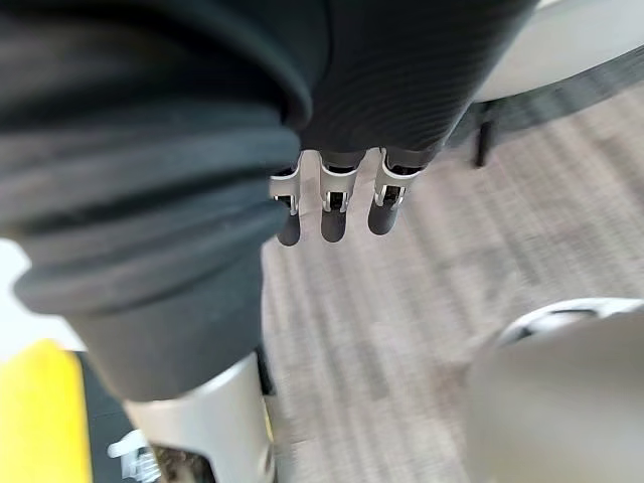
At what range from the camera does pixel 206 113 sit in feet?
0.151

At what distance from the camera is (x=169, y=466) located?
0.063m

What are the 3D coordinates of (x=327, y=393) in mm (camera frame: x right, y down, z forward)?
(28, 275, 596)

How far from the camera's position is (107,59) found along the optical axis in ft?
0.124

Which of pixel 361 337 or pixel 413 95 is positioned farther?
pixel 361 337

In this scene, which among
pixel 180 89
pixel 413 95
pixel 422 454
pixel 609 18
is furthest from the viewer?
pixel 422 454

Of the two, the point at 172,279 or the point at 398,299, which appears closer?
the point at 172,279

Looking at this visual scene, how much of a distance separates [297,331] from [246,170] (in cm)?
63.4

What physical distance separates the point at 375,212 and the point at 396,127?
0.087 metres

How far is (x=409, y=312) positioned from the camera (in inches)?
22.19

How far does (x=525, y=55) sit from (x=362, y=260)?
40.3 cm

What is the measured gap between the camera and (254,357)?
7.0 centimetres

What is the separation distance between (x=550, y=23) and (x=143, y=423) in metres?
0.420

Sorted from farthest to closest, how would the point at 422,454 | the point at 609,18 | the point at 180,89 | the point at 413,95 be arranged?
the point at 422,454, the point at 609,18, the point at 413,95, the point at 180,89

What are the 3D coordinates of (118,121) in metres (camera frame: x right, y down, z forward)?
(-0.027, -0.018, 0.041)

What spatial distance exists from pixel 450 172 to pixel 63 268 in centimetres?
64.6

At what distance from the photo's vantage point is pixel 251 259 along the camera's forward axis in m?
0.061

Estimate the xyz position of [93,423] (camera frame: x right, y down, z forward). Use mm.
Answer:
(-256, 196, 349)

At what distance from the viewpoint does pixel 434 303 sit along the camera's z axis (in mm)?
548

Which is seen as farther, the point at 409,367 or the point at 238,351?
the point at 409,367

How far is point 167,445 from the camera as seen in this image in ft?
0.203

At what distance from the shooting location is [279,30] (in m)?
0.044

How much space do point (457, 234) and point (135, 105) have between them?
59.3cm
